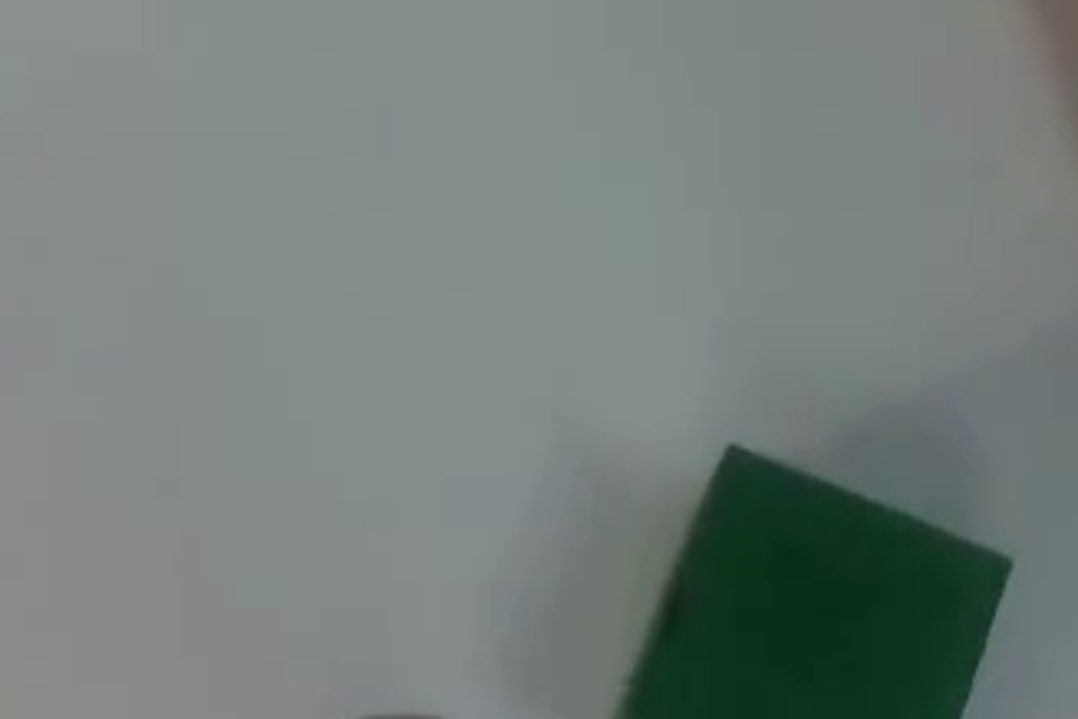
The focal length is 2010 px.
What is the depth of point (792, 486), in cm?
32.8
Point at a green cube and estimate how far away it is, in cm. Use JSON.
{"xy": [802, 684], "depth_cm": 31.8}
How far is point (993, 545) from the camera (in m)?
0.377
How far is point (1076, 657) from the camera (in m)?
0.371
